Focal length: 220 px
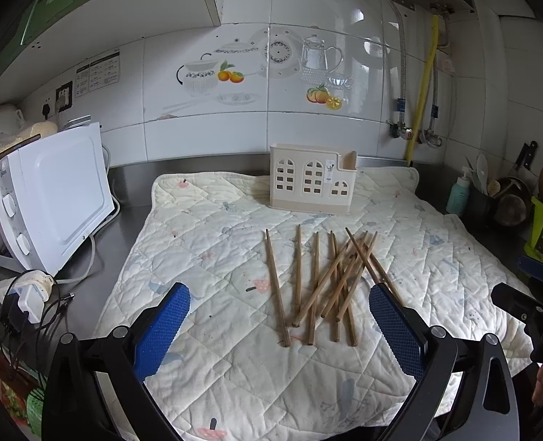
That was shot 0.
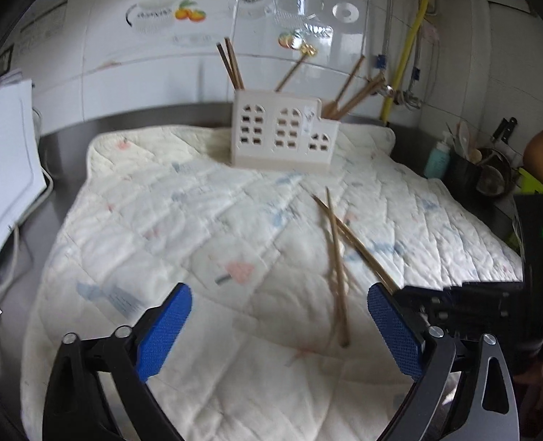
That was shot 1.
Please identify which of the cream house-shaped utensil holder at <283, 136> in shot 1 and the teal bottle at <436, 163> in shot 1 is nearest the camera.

the cream house-shaped utensil holder

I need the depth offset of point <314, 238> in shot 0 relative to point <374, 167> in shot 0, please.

-18.5 centimeters

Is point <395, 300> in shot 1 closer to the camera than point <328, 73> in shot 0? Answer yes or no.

yes

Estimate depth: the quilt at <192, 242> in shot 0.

38.9 centimeters

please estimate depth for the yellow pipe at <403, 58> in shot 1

40.8 centimeters

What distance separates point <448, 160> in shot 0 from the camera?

59.6 centimeters

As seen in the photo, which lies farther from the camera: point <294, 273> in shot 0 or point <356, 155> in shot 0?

point <356, 155> in shot 0

